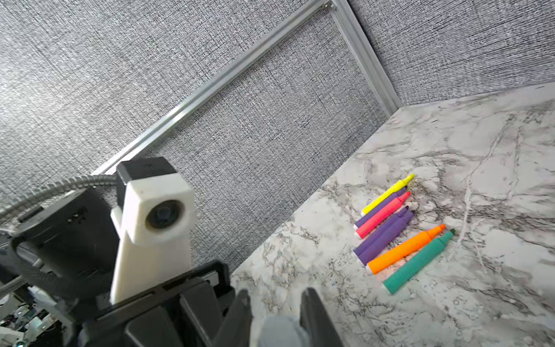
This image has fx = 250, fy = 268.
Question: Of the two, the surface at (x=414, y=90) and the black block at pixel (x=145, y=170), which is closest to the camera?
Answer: The closer one is the black block at pixel (x=145, y=170).

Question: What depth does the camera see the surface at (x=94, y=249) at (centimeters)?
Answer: Depth: 18.9 cm.

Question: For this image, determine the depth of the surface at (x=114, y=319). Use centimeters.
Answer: The surface at (x=114, y=319) sits about 13.9 cm away.

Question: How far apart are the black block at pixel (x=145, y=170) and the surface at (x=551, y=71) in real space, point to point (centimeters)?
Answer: I'd say 68.3 cm.

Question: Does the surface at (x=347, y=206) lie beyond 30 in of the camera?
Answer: Nope

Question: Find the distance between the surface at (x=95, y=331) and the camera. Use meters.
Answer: Around 0.133 m.

